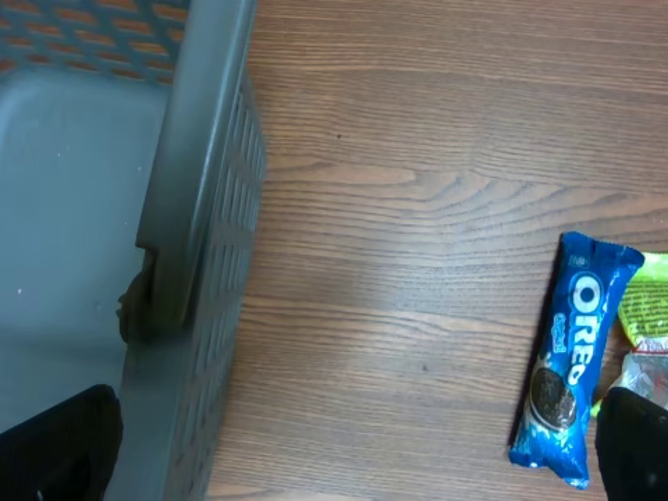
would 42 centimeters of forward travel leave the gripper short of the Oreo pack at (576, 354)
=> no
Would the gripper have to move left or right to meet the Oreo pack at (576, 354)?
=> right
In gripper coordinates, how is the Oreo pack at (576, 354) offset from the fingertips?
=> right: 17.8 centimeters, down: 15.8 centimeters and forward: 21.4 centimeters
